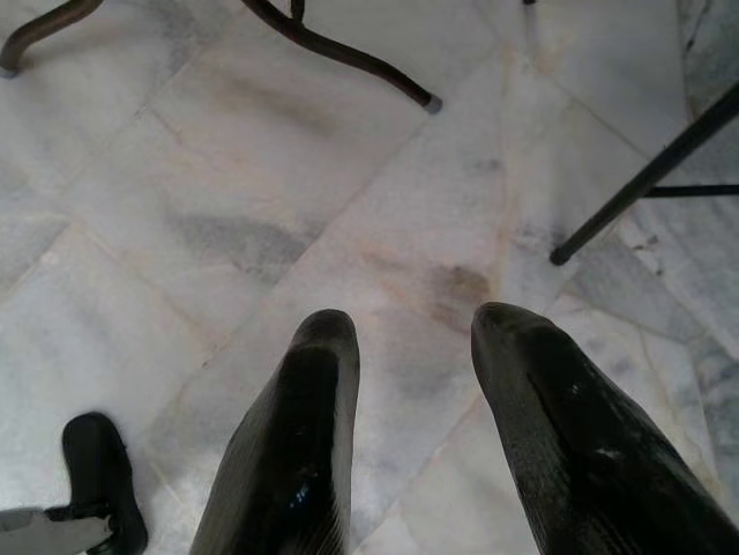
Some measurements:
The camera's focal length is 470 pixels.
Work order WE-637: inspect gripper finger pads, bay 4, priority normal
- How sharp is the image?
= Slightly soft and grainy
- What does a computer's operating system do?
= It manages the computer's hardware and lets other programs run.
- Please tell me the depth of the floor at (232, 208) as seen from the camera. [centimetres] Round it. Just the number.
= 66
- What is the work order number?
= WE-637
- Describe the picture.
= Two dark gripper fingers point out over a pale tiled floor, with dark metal furniture legs at the top and right and a black shoe at the lower left.
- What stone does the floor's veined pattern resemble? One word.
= Marble
